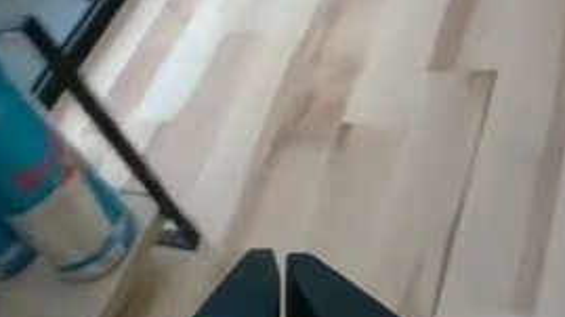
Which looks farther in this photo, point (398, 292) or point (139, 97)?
point (139, 97)

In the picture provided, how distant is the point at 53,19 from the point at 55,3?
0.110 metres

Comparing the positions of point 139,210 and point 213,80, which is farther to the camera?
point 213,80

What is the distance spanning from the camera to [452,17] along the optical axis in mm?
465

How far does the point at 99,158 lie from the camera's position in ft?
1.662

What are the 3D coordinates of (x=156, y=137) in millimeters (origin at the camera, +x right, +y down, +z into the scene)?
(-94, -15, 498)

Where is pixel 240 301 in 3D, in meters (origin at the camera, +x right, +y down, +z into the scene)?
(-0.005, 0.018, 0.084)

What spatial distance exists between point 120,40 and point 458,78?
0.314 m

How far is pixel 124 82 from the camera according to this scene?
1.840 ft

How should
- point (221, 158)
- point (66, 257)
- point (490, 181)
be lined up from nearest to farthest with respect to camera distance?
point (66, 257) < point (490, 181) < point (221, 158)

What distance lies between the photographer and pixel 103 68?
0.586 metres

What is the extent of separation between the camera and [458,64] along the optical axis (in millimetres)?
437

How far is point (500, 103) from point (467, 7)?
0.308ft

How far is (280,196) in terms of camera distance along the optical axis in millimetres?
418

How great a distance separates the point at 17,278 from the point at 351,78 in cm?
24.8

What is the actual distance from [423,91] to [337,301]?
36.0 centimetres

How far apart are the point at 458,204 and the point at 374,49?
145 millimetres

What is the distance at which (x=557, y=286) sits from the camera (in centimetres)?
32.3

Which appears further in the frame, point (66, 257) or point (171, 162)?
point (171, 162)

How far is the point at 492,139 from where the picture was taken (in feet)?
1.282

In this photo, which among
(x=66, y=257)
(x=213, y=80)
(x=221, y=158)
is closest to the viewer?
(x=66, y=257)

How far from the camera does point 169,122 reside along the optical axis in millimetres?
503

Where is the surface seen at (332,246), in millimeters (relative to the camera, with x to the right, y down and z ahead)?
(27, 49, 382)
